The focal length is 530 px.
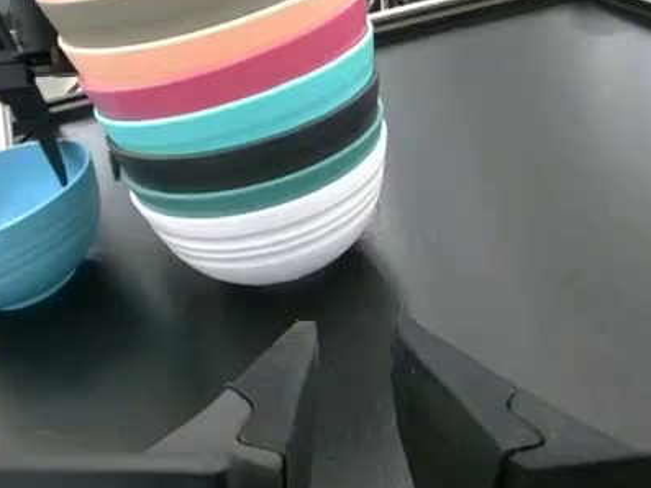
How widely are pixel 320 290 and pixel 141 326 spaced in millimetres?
113

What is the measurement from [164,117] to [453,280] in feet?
0.578

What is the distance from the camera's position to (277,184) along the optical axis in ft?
0.825

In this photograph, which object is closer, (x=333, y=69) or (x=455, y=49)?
(x=333, y=69)

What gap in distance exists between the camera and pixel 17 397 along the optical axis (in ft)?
0.951

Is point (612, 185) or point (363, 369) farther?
point (612, 185)

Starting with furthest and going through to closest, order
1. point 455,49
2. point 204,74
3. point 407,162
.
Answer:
point 455,49, point 407,162, point 204,74

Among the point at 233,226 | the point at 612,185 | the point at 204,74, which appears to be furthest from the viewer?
the point at 612,185

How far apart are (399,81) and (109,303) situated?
383 mm

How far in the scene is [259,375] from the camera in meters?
0.078

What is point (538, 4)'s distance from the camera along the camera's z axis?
2.242ft

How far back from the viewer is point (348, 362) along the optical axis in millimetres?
267

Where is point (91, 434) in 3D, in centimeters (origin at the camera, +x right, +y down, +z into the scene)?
(-11.8, 9.6, 25.9)

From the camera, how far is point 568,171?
1.202ft

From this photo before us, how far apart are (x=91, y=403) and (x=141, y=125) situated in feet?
0.496

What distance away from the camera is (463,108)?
48.0cm

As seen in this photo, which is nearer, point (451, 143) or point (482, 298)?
point (482, 298)

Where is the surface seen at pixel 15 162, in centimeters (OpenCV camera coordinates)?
(-23.8, -6.2, 39.3)

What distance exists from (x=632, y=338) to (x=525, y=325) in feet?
0.149

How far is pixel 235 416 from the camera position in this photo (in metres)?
0.065

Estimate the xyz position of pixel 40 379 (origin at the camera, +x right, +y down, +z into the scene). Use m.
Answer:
(-0.166, 0.079, 0.298)

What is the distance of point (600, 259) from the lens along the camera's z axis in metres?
0.290

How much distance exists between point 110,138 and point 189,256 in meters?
0.071
